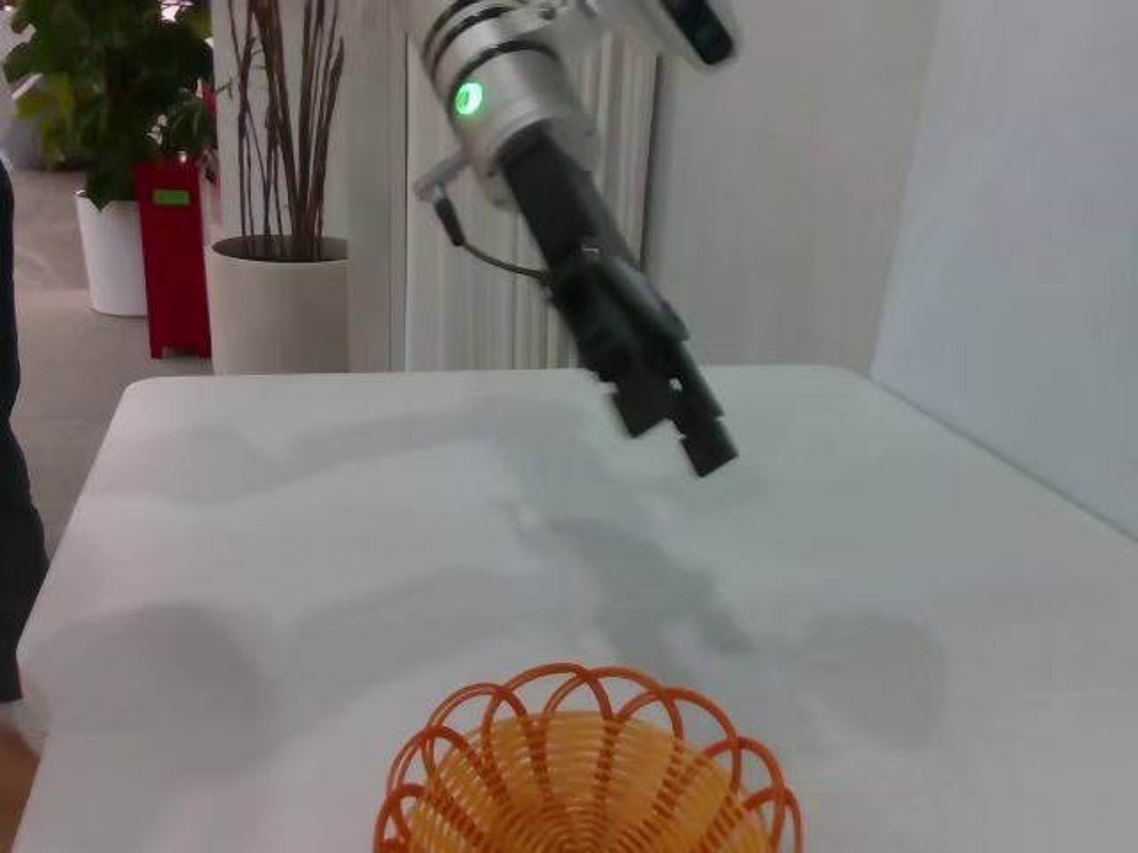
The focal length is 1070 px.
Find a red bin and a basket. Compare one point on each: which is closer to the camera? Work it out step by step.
Red bin: pixel (175, 249), depth ≈ 317.3 cm
Basket: pixel (587, 773), depth ≈ 37.8 cm
Depths: 37.8 < 317.3
Closer: basket
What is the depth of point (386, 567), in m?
0.582
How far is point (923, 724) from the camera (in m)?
0.471
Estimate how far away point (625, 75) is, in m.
1.623
